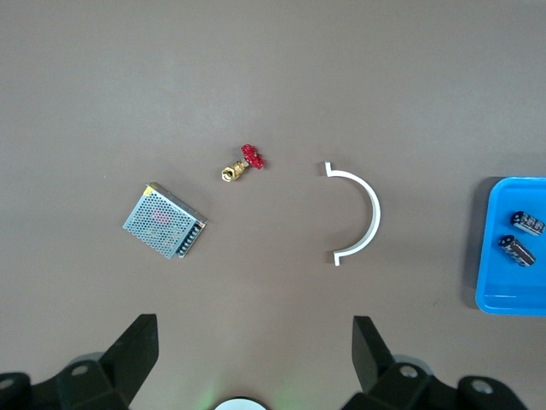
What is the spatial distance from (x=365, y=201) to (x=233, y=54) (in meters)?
0.364

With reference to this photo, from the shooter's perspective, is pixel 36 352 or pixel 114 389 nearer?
pixel 114 389

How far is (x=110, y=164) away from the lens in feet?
2.109

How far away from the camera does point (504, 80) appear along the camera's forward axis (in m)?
0.579

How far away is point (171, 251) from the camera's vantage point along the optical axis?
636 mm

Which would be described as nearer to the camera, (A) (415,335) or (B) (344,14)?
(B) (344,14)

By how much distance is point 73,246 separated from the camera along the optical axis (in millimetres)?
678

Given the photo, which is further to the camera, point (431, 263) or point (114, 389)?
point (431, 263)

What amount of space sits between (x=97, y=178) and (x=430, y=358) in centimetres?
77.2

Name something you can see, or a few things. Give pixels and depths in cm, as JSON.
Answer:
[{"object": "capacitors", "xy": [530, 223], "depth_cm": 59.1}, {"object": "tray", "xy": [491, 289], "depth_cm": 65.1}]

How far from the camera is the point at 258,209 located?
2.115 ft

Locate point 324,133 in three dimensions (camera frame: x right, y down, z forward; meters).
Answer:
(0.090, -0.138, 0.612)

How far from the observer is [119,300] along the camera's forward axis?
696 mm

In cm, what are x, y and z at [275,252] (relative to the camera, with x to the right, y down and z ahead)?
(-0.1, 8.7, 66.0)

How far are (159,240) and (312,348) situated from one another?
0.387 m

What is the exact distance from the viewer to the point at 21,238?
2.230ft

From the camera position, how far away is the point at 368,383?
12.5cm

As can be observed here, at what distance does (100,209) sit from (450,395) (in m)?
0.694
